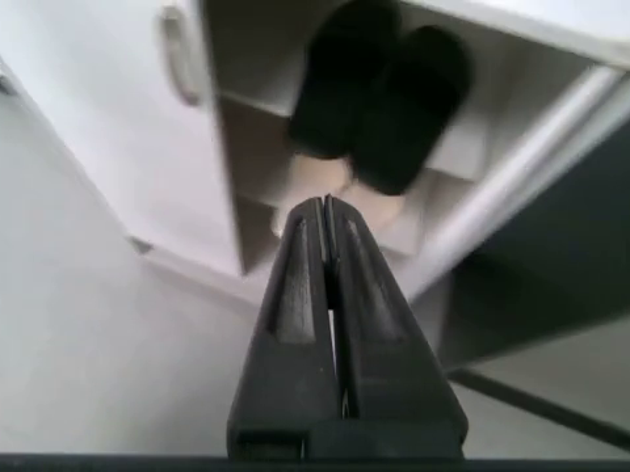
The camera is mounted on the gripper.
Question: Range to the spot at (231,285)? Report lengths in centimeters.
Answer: Close to 95.6 cm.

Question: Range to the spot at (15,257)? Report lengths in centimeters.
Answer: Close to 95.8 cm.

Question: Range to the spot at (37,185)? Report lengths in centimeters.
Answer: Close to 103.7 cm.

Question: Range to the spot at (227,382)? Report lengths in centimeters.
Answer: Close to 88.1 cm.

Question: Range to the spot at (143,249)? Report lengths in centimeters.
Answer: Close to 97.6 cm.

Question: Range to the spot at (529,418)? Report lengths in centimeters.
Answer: Close to 91.3 cm.

